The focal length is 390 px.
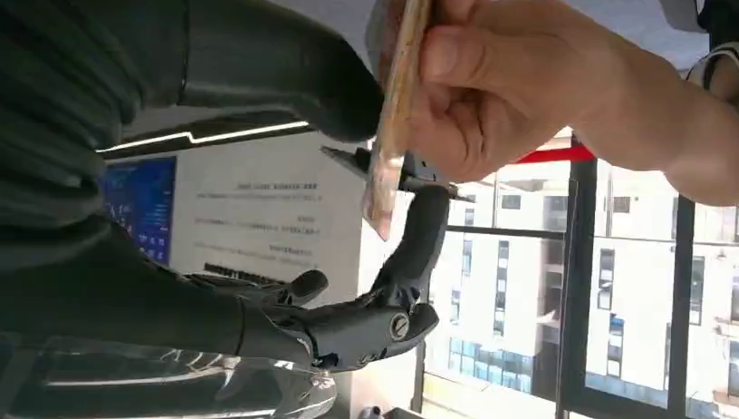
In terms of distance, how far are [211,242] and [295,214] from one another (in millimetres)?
1381

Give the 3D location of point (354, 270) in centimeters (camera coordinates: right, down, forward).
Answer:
(-12.2, 49.9, 319.5)

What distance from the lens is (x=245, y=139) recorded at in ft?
14.13

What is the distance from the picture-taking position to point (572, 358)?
9.712ft

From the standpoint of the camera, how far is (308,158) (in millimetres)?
3685

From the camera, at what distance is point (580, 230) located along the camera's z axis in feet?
9.87

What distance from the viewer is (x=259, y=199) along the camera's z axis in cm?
402.8

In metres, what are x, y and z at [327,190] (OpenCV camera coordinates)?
(-0.374, -0.172, 3.487)

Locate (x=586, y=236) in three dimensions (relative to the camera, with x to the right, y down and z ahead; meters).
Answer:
(1.662, 0.206, 2.980)

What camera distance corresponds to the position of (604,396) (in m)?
2.82

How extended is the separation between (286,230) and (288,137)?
3.061 feet

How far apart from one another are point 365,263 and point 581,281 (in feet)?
5.51

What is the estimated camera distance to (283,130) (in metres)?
3.94

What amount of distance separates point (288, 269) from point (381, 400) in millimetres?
1430

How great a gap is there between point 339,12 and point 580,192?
88.23 inches

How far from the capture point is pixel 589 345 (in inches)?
115.26

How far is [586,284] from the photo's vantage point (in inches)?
115.85

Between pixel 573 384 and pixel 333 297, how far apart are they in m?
1.98
